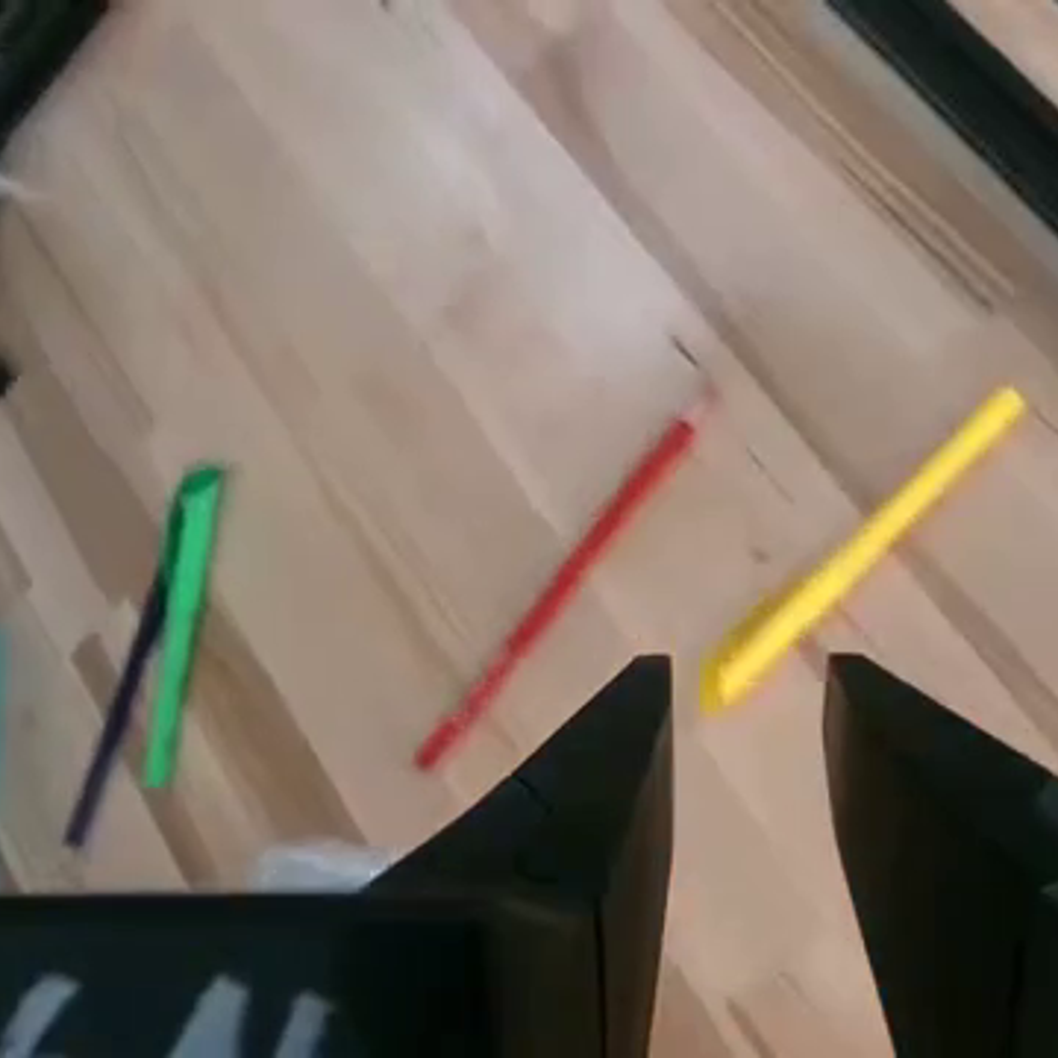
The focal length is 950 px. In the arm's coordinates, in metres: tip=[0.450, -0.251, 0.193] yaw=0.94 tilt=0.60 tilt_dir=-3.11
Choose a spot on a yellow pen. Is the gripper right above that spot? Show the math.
Yellow pen: pixel (753, 648)
Where the gripper would land: (953, 653)
Error right in the image ≈ -0.060 m
Error up in the image ≈ 0.001 m
Image right, in the arm's axes = (cos(yaw), sin(yaw)) = (cos(0.94), sin(0.94)) = (0.590, 0.808)
Image up, in the arm's axes = (-sin(yaw), cos(yaw)) = (-0.808, 0.590)
Move = error right × image right + error up × image up = -0.060 × (0.590, 0.808) + 0.001 × (-0.808, 0.590) = (-0.036, -0.048) m
Goal = tip + move = (0.450, -0.251) + (-0.036, -0.048) = (0.414, -0.299) m
Length of the move = √((-0.036)² + (-0.048)²) = 0.060 m
Lined up (within 0.02 m)? 0.060 ≥ 0.02, so no
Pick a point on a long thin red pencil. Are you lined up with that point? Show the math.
Long thin red pencil: pixel (662, 456)
Where the gripper would land: (953, 653)
Error right in the image ≈ -0.093 m
Error up in the image ≈ 0.065 m
Image right, in the arm's axes = (cos(yaw), sin(yaw)) = (cos(0.94), sin(0.94)) = (0.590, 0.808)
Image up, in the arm's axes = (-sin(yaw), cos(yaw)) = (-0.808, 0.590)
Move = error right × image right + error up × image up = -0.093 × (0.590, 0.808) + 0.065 × (-0.808, 0.590) = (-0.107, -0.037) m
Goal = tip + move = (0.450, -0.251) + (-0.107, -0.037) = (0.343, -0.288) m
Length of the move = √((-0.107)² + (-0.037)²) = 0.113 m
Lined up (within 0.02 m)? 0.113 ≥ 0.02, so no
